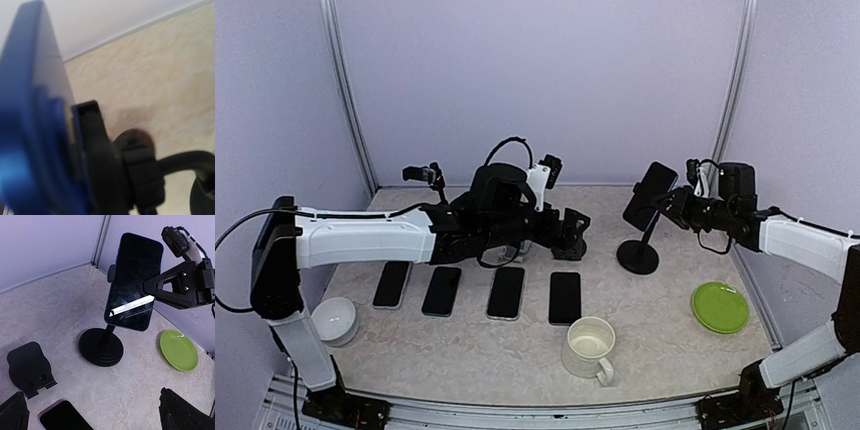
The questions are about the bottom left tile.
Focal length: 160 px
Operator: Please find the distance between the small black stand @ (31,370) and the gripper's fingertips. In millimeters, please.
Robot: 215 mm
